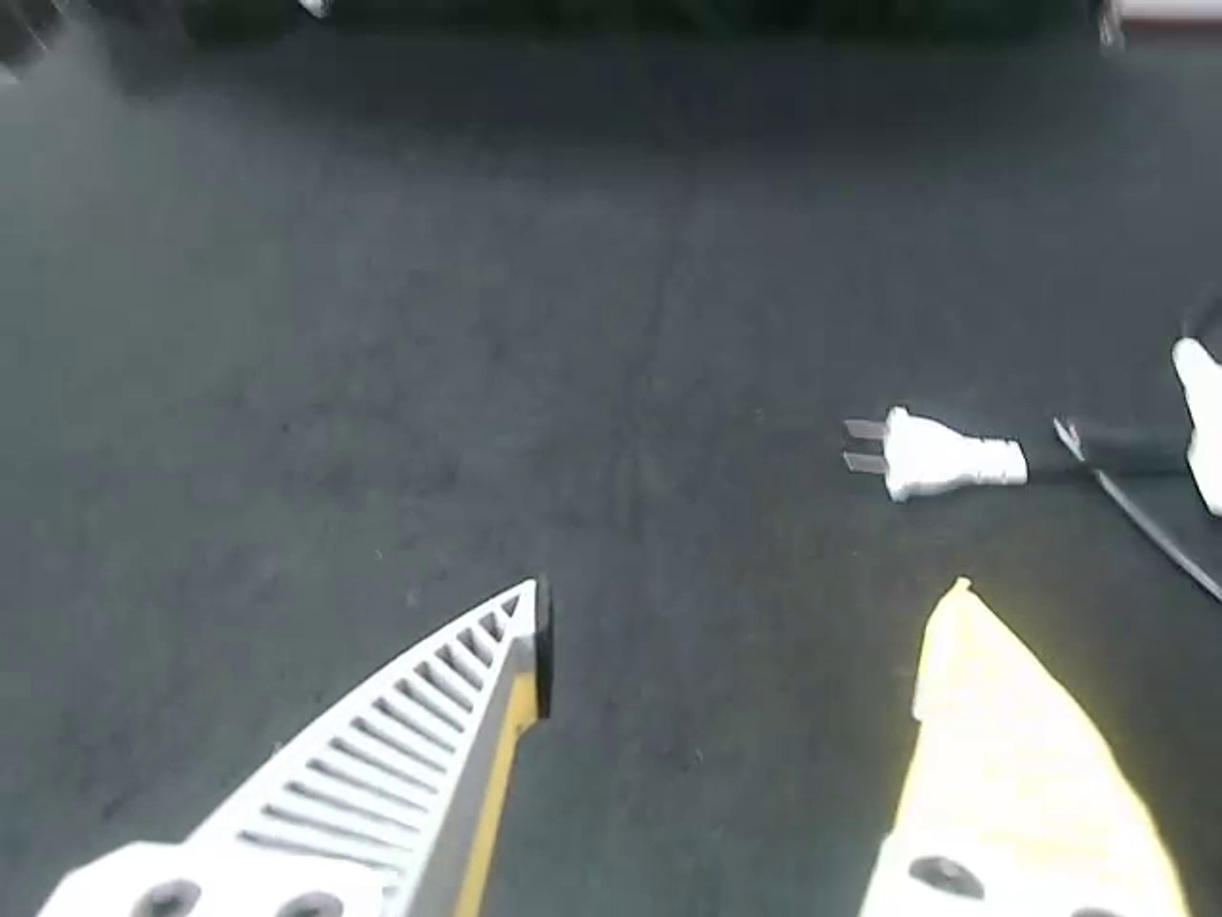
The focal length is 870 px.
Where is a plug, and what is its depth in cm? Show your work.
Position in the image: (927, 459)
Endpoints: (846, 462), (1003, 439)
Apparent size = sqrt((1003 - 846)^2 + (462 - 439)^2) = 159 px
True size: about 4.4 cm
Depth = focal length * true size / apparent size = 870 * 4.4 / 159 = 24.1 cm
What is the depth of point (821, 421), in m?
0.261
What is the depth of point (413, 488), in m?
0.263
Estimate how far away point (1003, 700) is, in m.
0.097
